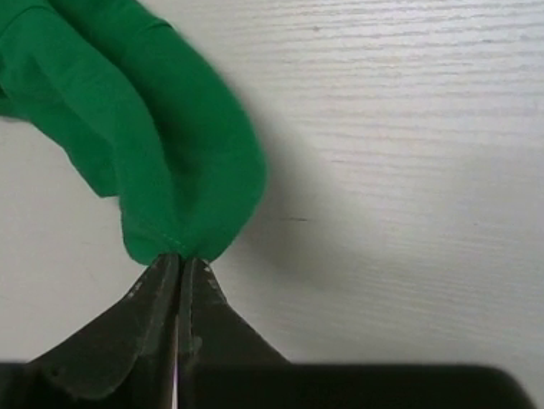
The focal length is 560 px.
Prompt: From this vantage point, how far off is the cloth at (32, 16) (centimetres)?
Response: 25.4 centimetres

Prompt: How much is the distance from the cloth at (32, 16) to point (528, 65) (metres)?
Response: 0.213 metres

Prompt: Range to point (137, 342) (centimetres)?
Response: 8.8 centimetres

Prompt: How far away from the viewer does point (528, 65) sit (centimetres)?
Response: 21.7 centimetres

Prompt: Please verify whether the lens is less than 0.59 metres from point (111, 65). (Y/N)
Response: Y

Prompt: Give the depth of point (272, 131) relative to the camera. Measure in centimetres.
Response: 24.8 centimetres

